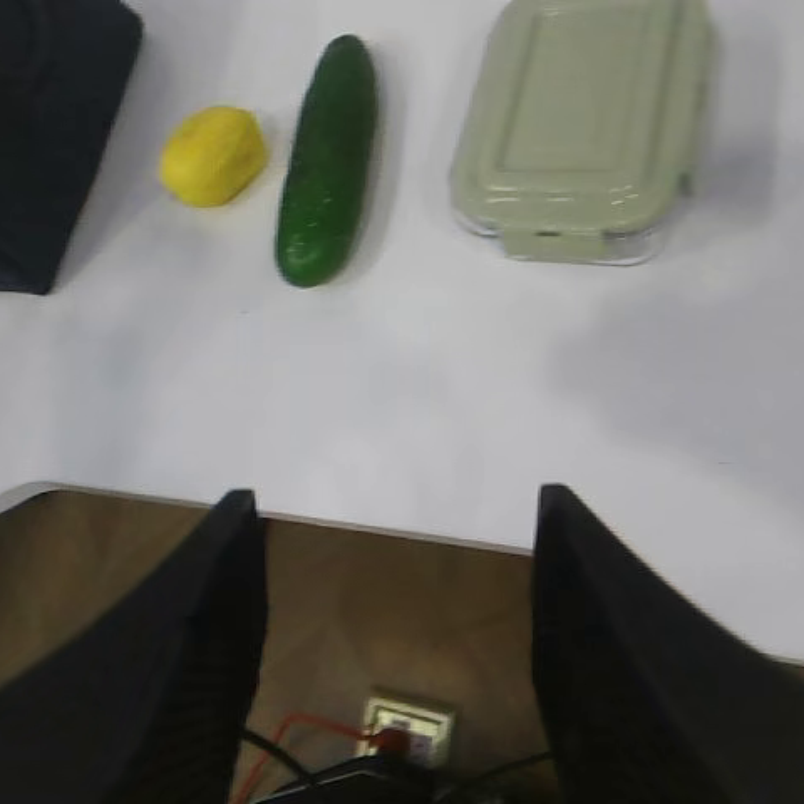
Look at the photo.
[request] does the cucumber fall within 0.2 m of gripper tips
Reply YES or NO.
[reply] NO
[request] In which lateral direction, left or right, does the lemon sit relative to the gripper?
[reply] Left
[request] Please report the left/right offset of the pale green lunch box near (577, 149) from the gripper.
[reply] Right: 0.085 m
